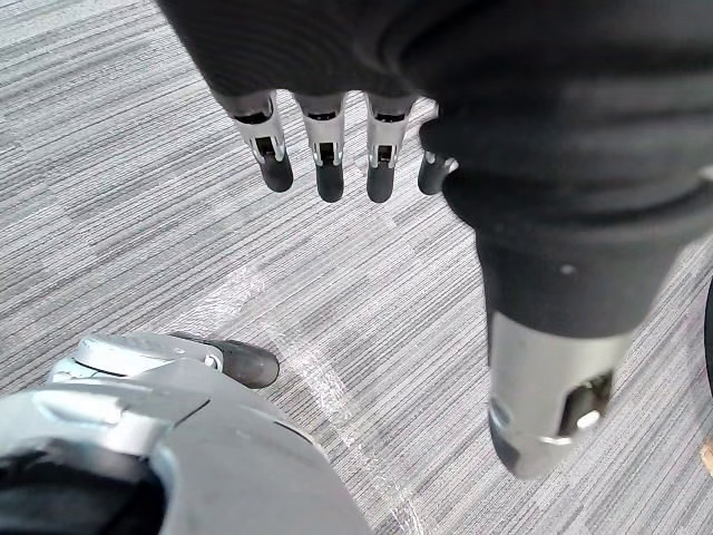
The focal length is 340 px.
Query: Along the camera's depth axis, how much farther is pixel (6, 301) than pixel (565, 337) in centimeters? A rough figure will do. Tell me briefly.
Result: By about 40 cm.
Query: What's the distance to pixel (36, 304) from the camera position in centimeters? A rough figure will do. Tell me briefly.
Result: Depth: 47 cm.
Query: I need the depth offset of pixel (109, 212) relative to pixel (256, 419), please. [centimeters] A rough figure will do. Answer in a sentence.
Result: It's 31 cm farther away.
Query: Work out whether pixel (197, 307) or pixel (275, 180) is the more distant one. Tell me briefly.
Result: Probably pixel (197, 307).
